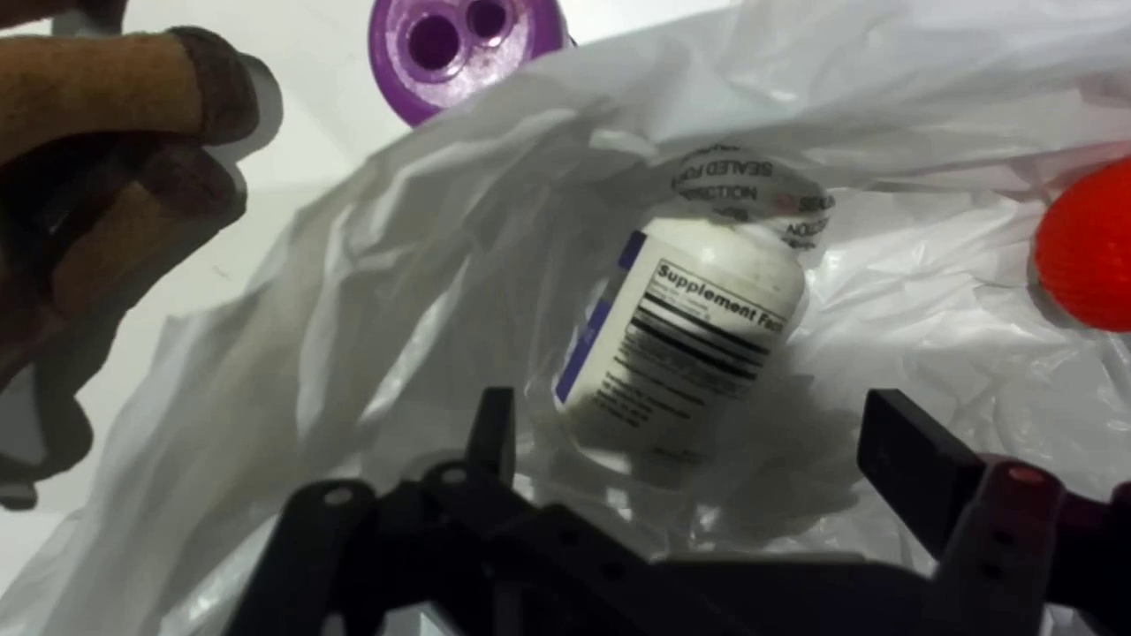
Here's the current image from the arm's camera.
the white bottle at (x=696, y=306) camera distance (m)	0.149
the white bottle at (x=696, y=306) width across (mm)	43
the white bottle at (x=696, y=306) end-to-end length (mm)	65
